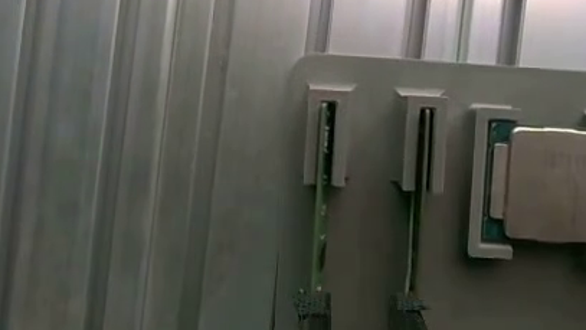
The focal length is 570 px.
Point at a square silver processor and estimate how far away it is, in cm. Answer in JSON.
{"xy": [557, 166], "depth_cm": 21.5}
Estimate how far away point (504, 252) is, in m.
0.217
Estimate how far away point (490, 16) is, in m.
0.237
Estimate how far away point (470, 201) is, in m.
0.219
